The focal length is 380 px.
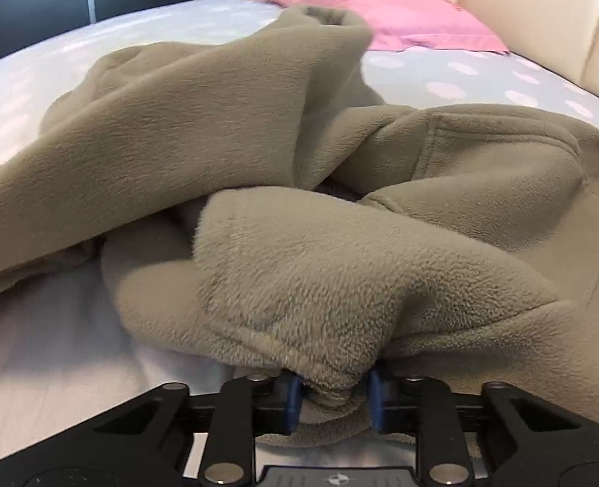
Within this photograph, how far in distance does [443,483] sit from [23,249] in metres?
0.212

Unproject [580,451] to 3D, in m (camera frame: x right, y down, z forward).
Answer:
(0.053, 0.040, 0.051)

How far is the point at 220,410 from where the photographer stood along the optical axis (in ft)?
0.280

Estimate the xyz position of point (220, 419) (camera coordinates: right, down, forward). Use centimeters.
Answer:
(-1.9, 4.0, 8.1)

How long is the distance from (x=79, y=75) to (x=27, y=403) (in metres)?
0.687

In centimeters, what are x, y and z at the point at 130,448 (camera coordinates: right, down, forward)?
(-3.5, 4.0, 6.4)

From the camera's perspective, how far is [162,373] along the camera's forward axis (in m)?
0.198

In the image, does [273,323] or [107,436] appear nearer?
[107,436]

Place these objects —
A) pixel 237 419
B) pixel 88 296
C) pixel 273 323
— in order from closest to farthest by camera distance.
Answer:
pixel 237 419 → pixel 273 323 → pixel 88 296

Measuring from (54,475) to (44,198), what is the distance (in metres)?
0.146

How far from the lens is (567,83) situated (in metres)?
0.787

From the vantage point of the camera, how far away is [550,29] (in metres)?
0.797

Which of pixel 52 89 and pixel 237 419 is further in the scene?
pixel 52 89

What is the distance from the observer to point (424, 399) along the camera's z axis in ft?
0.279

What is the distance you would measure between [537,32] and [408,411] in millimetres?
1189

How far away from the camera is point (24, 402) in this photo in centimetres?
18.3

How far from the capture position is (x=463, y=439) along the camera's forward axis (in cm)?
6.7

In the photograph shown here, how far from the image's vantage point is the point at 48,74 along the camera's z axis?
68.4 cm

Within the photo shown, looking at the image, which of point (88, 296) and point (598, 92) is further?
point (598, 92)

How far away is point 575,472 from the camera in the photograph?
47 mm

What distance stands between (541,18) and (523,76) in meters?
0.305

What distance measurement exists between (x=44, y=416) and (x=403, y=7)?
1.007 m

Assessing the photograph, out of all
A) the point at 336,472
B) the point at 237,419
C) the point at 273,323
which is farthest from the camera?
the point at 273,323
